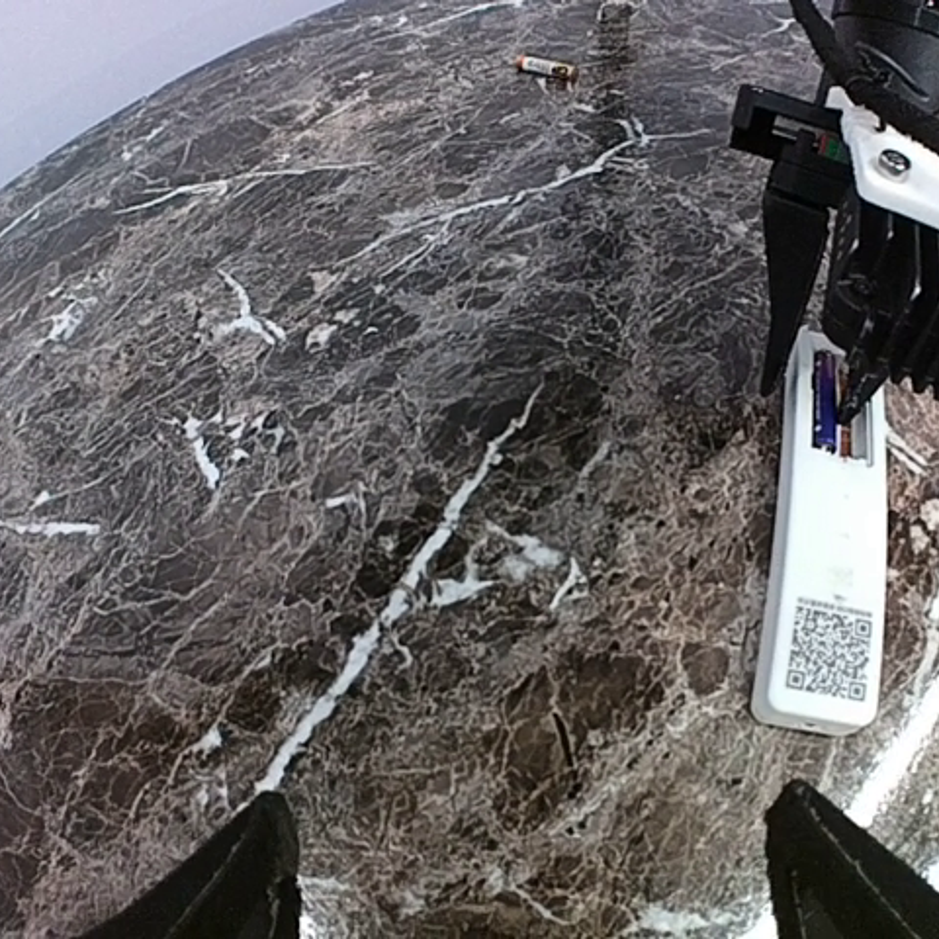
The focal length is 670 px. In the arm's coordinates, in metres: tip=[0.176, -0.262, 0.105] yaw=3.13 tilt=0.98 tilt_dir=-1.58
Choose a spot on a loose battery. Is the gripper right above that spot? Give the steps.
Loose battery: at (542, 69)
Where the gripper would land: (536, 837)
Offset right in the picture: about 0.015 m
Offset up in the picture: about 0.430 m
Picture right, in the arm's axes = (cos(yaw), sin(yaw)) = (cos(3.13), sin(3.13)) = (-1.000, 0.012)
Picture up, in the arm's axes = (-sin(yaw), cos(yaw)) = (-0.012, -1.000)
Move = offset right * picture right + offset up * picture up = 0.015 * (-1.000, 0.012) + 0.430 * (-0.012, -1.000) = (-0.020, -0.430) m
Goal = tip + move = (0.176, -0.262) + (-0.020, -0.430) = (0.156, -0.692) m
Length of the move = sqrt((-0.020)^2 + (-0.430)^2) = 0.430 m
Lined up (within 0.02 m)? 0.430 >= 0.02, so no
